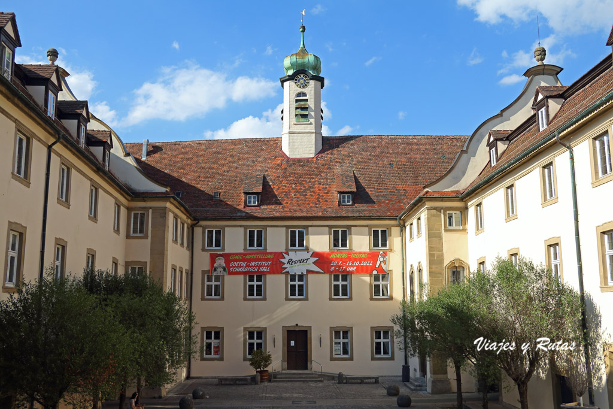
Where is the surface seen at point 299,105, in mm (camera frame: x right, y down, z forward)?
(-477, -6291, 37875)

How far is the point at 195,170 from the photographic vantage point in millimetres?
36000

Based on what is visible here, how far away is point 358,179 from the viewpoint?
35.0 metres

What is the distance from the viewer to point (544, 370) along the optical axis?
18109 millimetres

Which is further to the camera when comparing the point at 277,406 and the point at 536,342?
the point at 277,406

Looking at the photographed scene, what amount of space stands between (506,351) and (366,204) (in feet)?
56.1

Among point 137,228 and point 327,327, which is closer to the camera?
point 137,228

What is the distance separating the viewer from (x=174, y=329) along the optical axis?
2042cm

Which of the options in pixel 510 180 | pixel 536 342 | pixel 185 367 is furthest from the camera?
pixel 185 367

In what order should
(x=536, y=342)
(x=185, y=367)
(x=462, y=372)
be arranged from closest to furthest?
1. (x=536, y=342)
2. (x=462, y=372)
3. (x=185, y=367)

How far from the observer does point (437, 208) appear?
2622 centimetres

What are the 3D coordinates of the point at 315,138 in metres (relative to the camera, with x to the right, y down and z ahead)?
(0.54, -4.14, 37.06)

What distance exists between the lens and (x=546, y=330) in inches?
636

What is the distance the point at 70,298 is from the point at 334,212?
68.6 feet

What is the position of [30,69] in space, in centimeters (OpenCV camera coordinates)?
(-955, -469, 2061)

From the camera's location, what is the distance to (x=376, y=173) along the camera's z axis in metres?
35.3

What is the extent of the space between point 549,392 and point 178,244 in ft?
60.8

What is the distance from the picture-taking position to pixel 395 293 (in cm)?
3262

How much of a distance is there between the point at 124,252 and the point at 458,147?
68.1 ft

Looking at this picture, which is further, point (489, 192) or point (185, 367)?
point (185, 367)

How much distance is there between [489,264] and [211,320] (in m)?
15.9

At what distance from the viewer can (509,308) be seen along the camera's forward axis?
1694 centimetres

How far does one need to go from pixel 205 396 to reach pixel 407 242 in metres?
13.1
